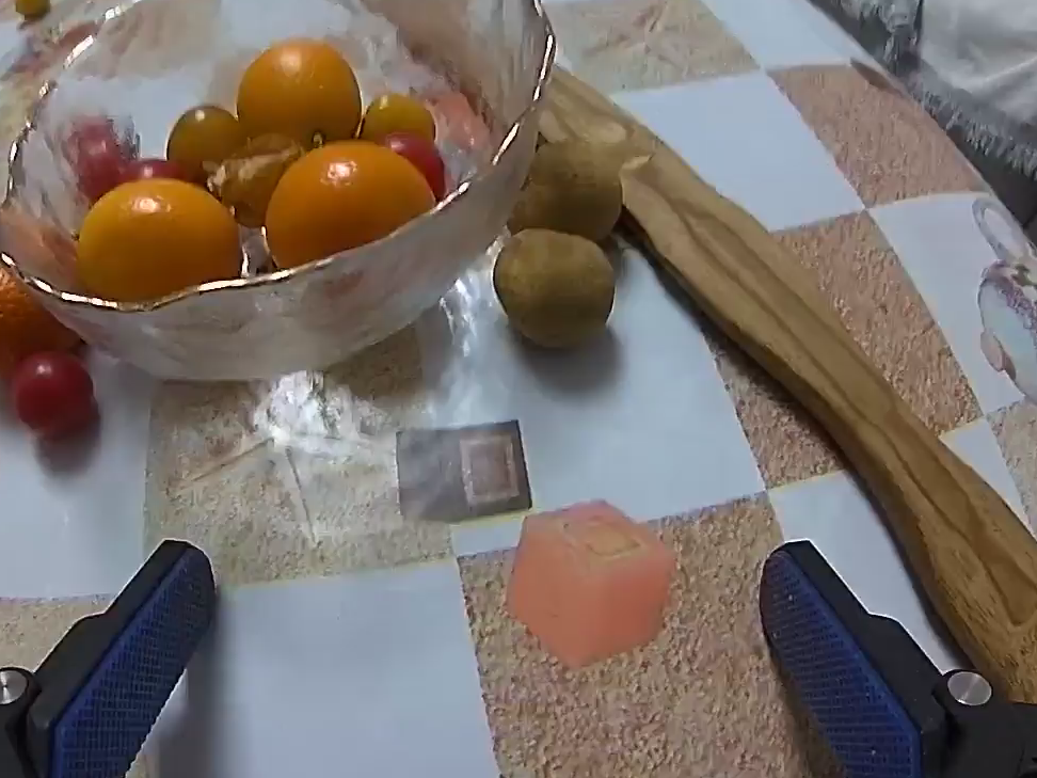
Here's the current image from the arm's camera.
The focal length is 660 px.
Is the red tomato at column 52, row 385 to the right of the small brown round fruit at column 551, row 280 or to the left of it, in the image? left
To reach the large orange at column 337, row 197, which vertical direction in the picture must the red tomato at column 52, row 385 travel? up
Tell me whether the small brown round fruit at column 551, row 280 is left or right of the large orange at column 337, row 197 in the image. right
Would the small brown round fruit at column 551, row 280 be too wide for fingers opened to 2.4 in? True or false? false
